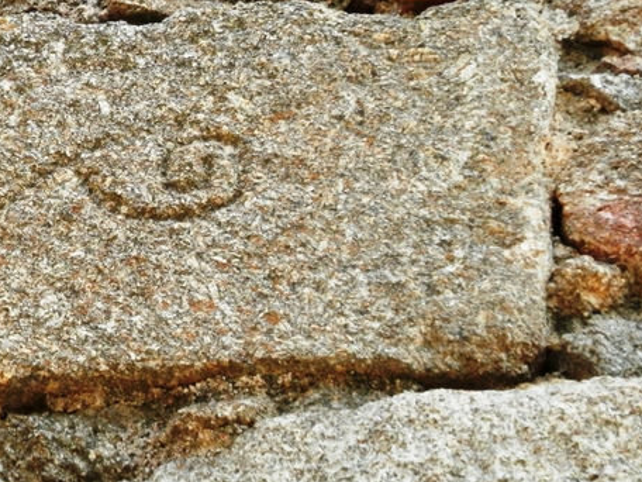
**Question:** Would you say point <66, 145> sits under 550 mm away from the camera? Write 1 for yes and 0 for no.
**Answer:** 0

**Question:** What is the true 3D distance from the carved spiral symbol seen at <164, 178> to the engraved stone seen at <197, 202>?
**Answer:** 32 mm

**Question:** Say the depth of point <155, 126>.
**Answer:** 1181 mm

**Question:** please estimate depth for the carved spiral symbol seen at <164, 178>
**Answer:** 1156 mm

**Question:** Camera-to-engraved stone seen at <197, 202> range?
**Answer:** 1140 mm

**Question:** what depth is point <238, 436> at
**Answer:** 1058 mm

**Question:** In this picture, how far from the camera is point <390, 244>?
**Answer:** 1109 mm

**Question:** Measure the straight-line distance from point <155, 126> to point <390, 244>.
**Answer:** 185 mm

